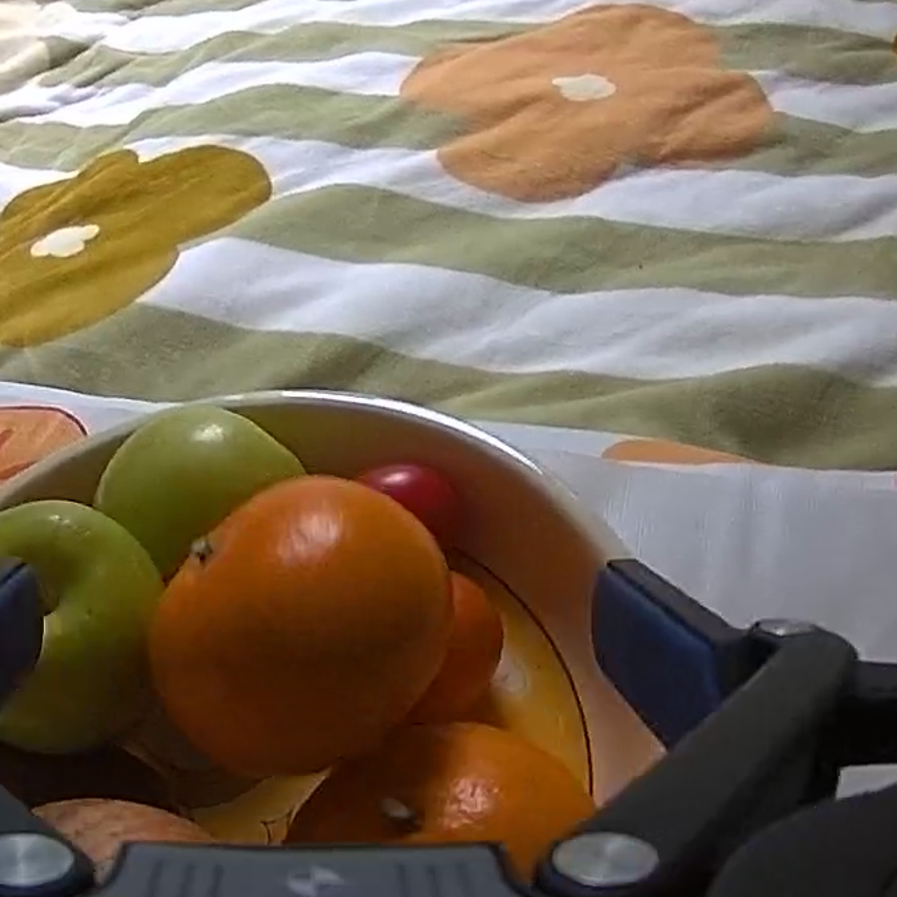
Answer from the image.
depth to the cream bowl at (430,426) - 244 mm
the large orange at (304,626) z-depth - 160 mm
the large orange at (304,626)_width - 58 mm
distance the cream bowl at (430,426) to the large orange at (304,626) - 94 mm
